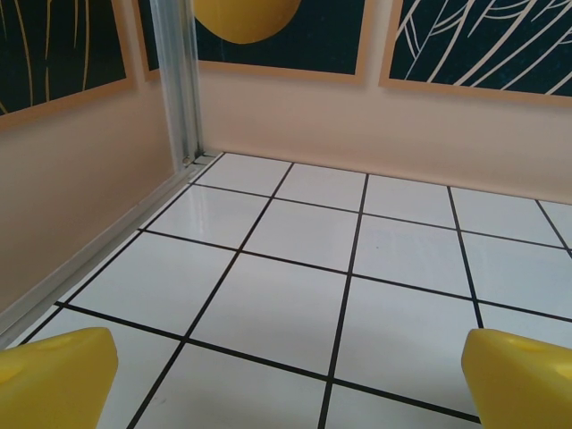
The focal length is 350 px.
### How far off is the spot at pixel [411, 382] from whoever took this picture? (Unit: cm) Return JSON.
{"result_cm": 21.7}

### I need the actual distance from the spot at pixel [144, 264] to the spot at pixel [411, 382], not the on-screen one. (Unit: cm) Return JSON.
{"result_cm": 22.4}

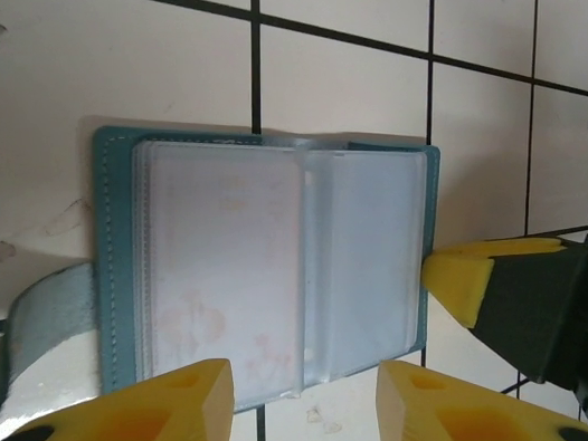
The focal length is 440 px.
### How far off is the spot at pixel [559, 370] from whoever took this picture? (Unit: cm) Return JSON.
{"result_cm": 18.5}

### I need the actual distance from the spot at pixel [401, 180] to the spot at pixel [557, 341], not the on-screen one. (Unit: cm) Return JSON.
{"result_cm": 9.3}

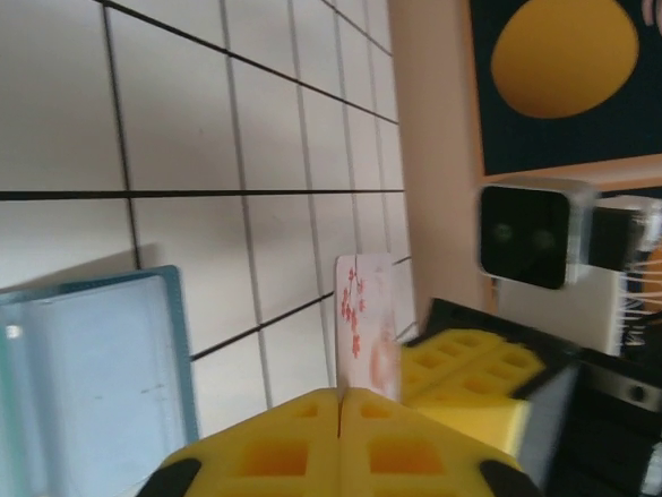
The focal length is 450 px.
### How far off is the spot at pixel [6, 221] from whoever took this picture? (Unit: cm) Return JSON.
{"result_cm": 18.2}

### I need the actual distance from the spot at pixel [472, 6] to the spot at pixel [543, 52], not the on-screen one. (Unit: cm) Return JSON.
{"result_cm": 12.7}

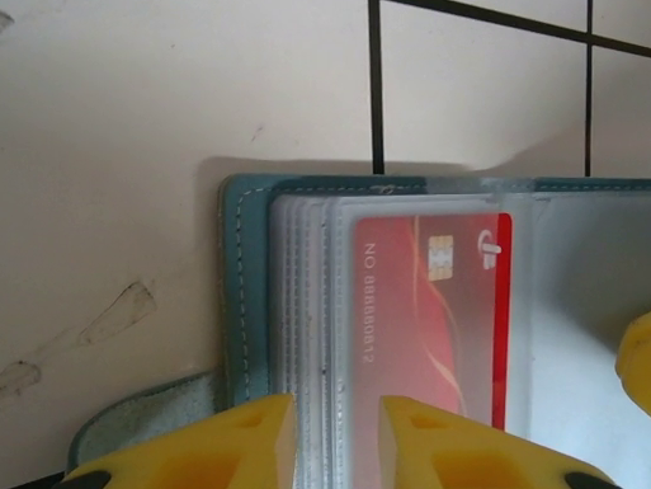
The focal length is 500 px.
### How far off is the spot at pixel [31, 57] from whoever took this picture? (Unit: cm) Return JSON.
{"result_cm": 8.4}

### I need the actual distance from the spot at pixel [274, 125] to the spot at pixel [518, 423], not the on-screen one. (Unit: cm) Return JSON.
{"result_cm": 11.1}

